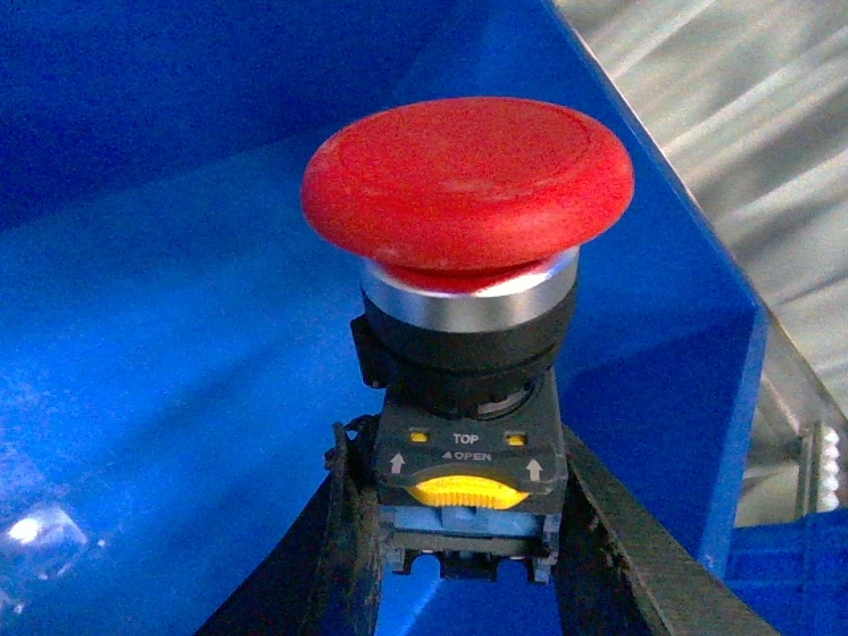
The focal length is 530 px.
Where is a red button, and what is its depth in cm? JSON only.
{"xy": [467, 186], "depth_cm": 6.2}
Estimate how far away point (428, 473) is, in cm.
7.5
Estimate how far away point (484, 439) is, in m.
0.08
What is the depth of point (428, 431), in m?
0.08
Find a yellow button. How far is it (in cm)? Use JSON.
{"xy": [457, 489], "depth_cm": 7.4}
